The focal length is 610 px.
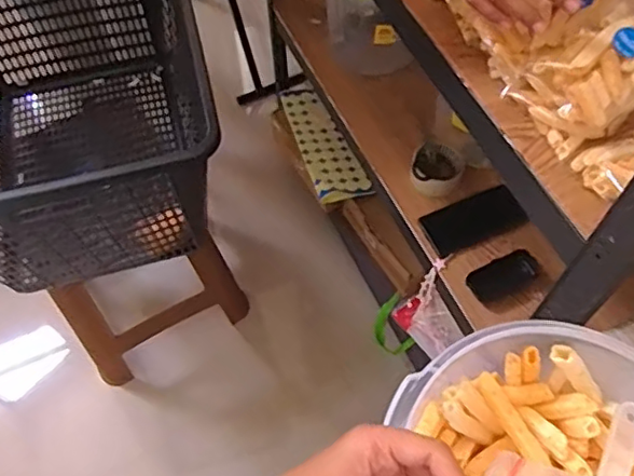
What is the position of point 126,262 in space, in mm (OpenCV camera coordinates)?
(-309, 42, 990)

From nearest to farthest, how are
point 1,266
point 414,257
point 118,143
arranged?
point 1,266
point 118,143
point 414,257

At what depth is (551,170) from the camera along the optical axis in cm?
61.6

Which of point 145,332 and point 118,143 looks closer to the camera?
point 118,143

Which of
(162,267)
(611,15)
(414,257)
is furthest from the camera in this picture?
(162,267)

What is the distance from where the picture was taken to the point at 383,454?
0.996ft

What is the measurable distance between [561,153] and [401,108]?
1.793 ft

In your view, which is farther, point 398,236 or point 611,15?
point 398,236

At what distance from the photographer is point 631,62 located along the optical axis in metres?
0.56

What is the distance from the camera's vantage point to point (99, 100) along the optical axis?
122.6cm

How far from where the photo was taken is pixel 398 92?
1.15m

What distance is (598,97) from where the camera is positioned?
567 mm

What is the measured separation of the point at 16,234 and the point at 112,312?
99.9 cm

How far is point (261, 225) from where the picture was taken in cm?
218.9

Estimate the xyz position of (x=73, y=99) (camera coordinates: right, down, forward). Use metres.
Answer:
(-0.487, -0.274, 1.235)

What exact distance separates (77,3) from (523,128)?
888mm

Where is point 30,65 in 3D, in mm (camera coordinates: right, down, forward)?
(-555, -332, 1197)

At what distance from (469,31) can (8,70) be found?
0.91 meters

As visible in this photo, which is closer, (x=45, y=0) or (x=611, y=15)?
(x=611, y=15)

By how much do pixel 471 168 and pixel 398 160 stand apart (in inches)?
5.29

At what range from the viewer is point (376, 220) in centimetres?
134.8

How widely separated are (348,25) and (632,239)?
2.659ft

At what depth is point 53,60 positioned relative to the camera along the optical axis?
120.6 cm
